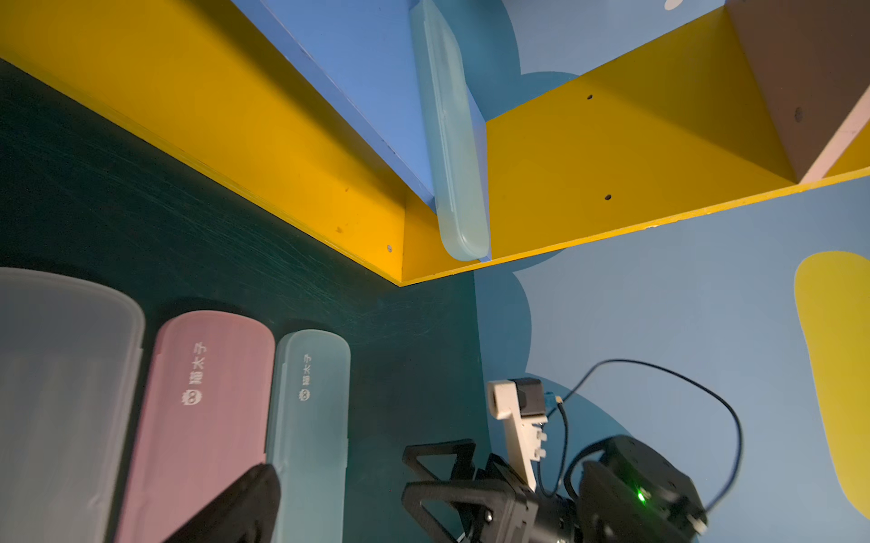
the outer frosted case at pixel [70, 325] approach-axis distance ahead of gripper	7.7 cm
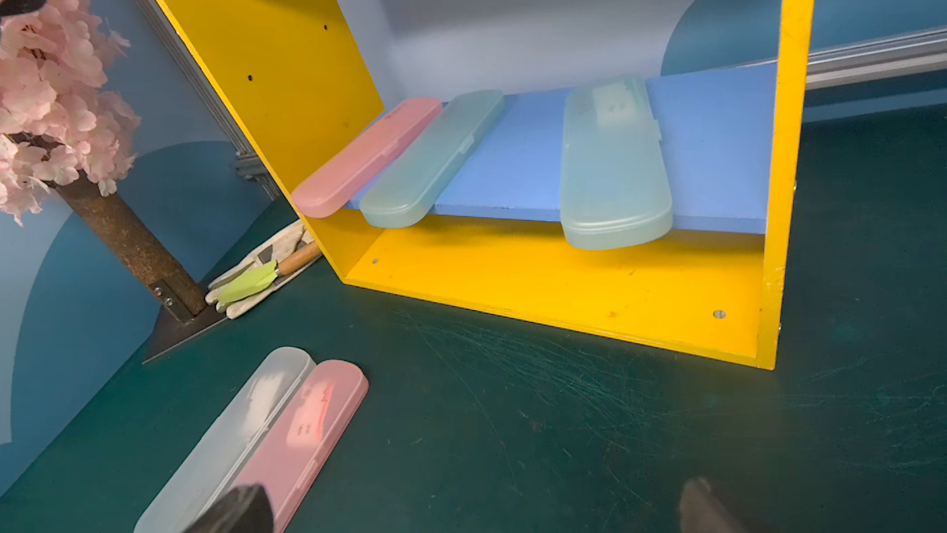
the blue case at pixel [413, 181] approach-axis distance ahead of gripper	36.1 cm
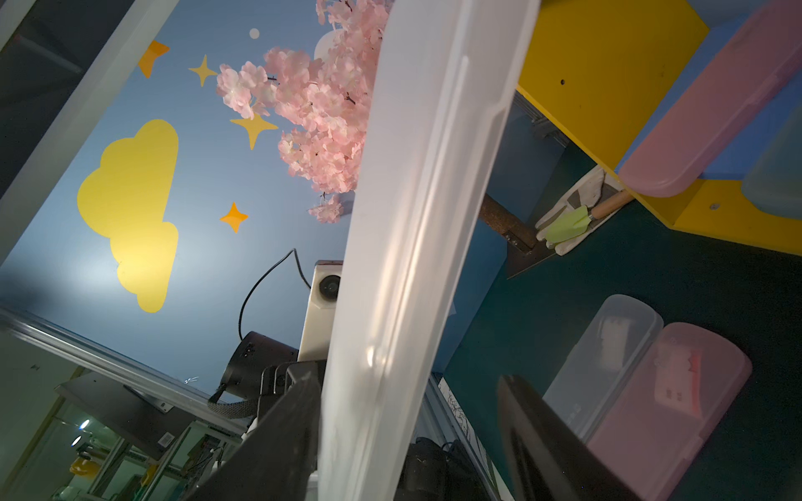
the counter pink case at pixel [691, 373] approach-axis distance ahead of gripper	15.3 cm
